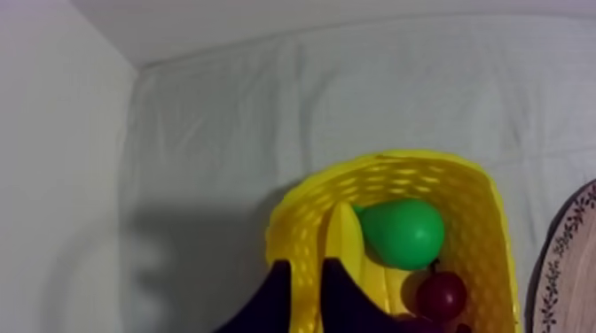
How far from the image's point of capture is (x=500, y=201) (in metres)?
0.233

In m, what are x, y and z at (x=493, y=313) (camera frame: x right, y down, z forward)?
(0.167, 0.122, 0.239)

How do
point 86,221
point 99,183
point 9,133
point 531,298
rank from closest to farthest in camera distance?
point 9,133 < point 531,298 < point 86,221 < point 99,183

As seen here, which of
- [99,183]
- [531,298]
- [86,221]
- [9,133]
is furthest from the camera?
[99,183]

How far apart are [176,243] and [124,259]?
79 mm

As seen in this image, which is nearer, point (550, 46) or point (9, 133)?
point (9, 133)

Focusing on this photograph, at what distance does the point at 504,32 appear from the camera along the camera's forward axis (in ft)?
1.282

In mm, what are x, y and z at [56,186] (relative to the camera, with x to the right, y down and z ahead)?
(-253, 17, 295)

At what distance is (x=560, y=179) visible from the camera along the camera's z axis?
324 mm

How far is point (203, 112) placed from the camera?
0.421 meters

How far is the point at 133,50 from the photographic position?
0.434 metres

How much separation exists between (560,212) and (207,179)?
16.68 inches

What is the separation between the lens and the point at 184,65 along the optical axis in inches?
17.73

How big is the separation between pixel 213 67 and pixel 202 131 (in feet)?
0.310

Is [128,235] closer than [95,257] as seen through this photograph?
No

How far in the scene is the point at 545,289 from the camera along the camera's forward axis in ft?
0.930

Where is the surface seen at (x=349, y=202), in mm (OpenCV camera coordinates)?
(48, 29, 312)

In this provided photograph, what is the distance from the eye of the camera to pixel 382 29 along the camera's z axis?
42.0cm

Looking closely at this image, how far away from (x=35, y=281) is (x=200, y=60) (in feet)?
1.146

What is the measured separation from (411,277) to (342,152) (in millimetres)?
155

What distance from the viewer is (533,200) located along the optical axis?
0.325 meters

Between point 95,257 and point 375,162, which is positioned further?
point 95,257

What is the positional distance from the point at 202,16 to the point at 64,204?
283 millimetres
